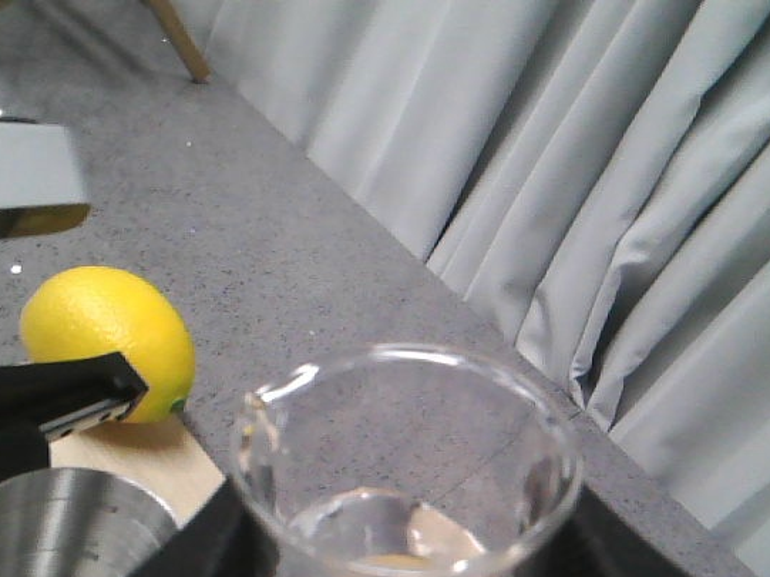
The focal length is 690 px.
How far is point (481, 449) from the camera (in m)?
0.118
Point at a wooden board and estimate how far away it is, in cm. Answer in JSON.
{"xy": [161, 456], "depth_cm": 33.7}
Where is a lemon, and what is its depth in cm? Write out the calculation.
Location: (88, 312)
Opposite edges: (39, 288), (190, 385)
Apparent size = √((190 - 39)² + (385 - 288)²) = 179 px
Physical size ≈ 8.0 cm
Distance = focal length · physical size / apparent size = 690 · 8.0 / 179 = 30.8 cm
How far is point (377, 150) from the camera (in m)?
0.698
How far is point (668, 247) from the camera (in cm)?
51.8
